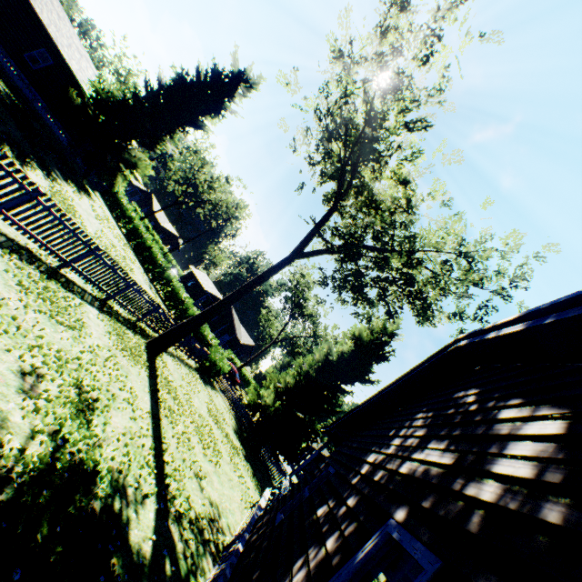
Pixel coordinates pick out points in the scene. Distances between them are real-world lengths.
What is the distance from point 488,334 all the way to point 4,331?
797 centimetres

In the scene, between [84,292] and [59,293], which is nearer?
[59,293]

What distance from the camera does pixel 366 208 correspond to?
19.0 metres

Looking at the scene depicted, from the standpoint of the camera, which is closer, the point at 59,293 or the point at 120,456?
the point at 120,456

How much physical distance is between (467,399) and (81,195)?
2642cm

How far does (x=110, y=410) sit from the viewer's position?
6.97 m

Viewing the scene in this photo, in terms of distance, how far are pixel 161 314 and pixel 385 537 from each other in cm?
1406

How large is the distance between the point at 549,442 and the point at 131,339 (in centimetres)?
1249

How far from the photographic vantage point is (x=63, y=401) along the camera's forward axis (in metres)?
5.47

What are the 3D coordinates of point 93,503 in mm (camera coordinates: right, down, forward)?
(-3226, 3463, 4746)

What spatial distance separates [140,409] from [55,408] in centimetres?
350

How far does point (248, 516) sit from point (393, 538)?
33.9ft

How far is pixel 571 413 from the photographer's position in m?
2.15

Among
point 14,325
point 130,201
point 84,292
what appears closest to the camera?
point 14,325

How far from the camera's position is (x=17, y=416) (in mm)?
4414

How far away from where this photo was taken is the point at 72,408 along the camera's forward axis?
18.5 feet

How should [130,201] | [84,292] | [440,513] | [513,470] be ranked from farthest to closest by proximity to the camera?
[130,201]
[84,292]
[440,513]
[513,470]

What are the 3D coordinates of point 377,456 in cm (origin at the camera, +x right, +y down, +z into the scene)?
(145, 278, 487)

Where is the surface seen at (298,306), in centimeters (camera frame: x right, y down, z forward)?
(122, 236, 4584)

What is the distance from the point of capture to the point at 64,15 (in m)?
25.1

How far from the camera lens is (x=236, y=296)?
14.3 metres

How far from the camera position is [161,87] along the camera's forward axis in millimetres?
26859

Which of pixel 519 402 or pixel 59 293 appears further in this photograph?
pixel 59 293
